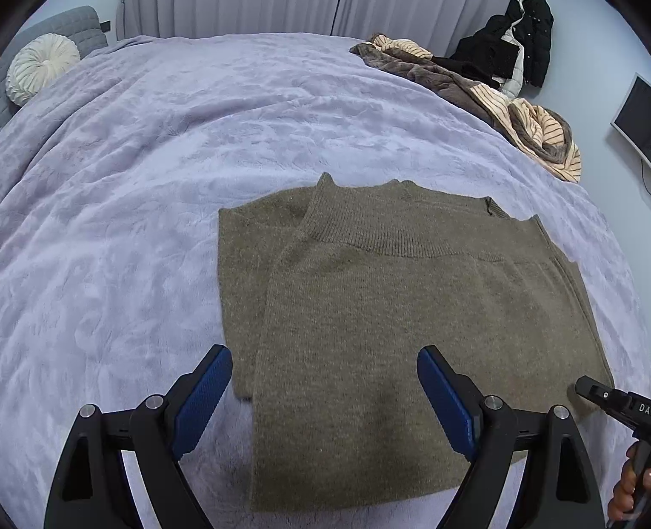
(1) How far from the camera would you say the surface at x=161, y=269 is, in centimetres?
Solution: Somewhere near 19 cm.
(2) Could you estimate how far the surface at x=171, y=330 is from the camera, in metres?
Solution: Estimated at 0.16 m.
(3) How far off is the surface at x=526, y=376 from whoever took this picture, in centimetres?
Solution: Roughly 17 cm from the viewpoint.
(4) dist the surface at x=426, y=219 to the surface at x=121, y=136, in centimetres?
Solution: About 46 cm, straight-line.
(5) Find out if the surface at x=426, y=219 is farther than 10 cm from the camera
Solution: yes
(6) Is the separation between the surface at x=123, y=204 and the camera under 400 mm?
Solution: yes
